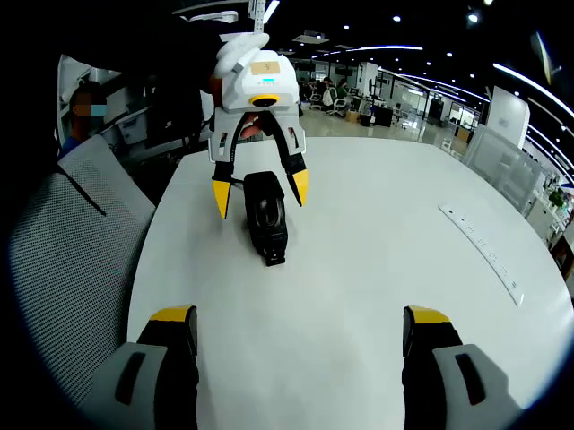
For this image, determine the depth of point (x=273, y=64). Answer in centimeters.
Approx. 12.7 cm.
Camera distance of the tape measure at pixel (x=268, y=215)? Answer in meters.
Approx. 0.212 m.
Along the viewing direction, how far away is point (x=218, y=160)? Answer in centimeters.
Approx. 19.7 cm.
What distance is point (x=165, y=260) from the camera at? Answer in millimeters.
Approx. 223 mm.
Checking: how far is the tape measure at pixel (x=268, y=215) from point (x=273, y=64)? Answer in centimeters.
Approx. 15.9 cm.
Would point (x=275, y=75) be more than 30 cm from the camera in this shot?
No.
